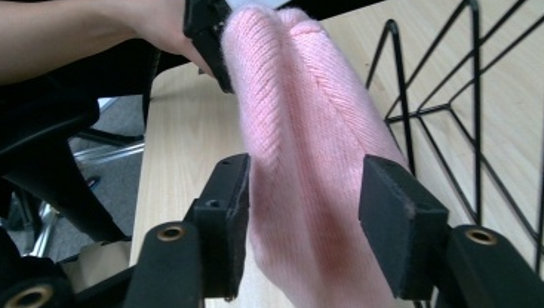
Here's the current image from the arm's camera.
[INFO] shallower of the spot at (x=421, y=8) and the spot at (x=368, y=126): spot at (x=368, y=126)
[INFO] distance from camera to the pink cloth near (x=309, y=162) (centimetres): 14.1
[INFO] dist the spot at (x=483, y=237) to the pink cloth near (x=309, y=162) (centimetres): 8.1
[INFO] the spot at (x=70, y=27) z distance from camera (centimetres): 32.4
[INFO] the spot at (x=476, y=46) / the spot at (x=368, y=126) distance (centimetres): 6.0
